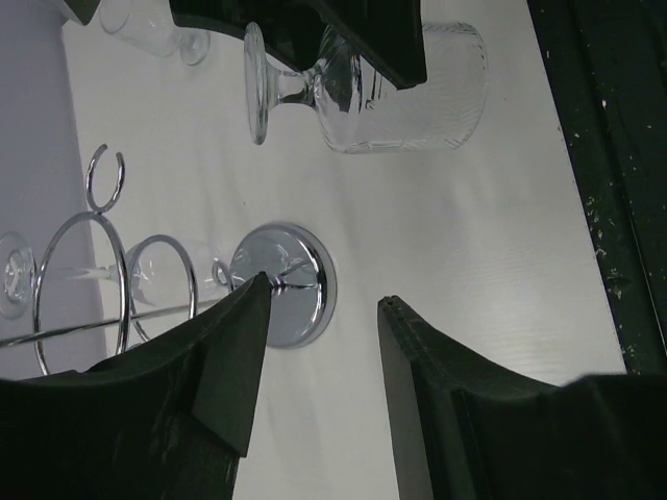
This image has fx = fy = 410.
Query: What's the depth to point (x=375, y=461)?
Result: 42.7cm.
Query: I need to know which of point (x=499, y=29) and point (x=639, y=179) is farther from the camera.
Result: Point (x=499, y=29).
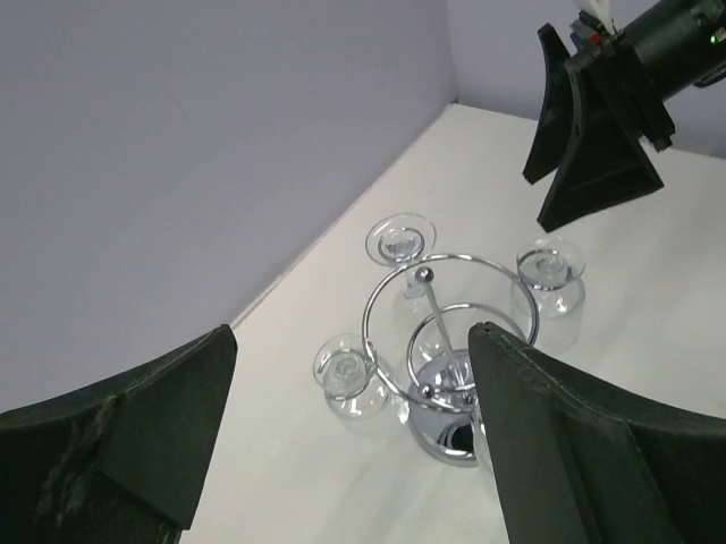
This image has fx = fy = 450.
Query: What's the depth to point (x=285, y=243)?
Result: 78.4cm.
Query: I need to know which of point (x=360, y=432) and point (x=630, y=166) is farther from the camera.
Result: Point (x=360, y=432).
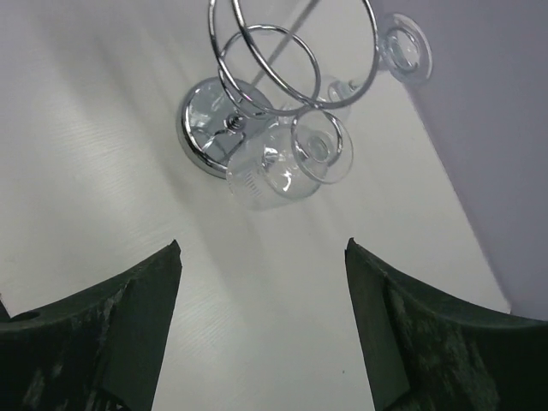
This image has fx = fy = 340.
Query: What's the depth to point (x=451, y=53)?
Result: 58.4cm.
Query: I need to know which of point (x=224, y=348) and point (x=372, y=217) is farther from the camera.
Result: Point (x=372, y=217).
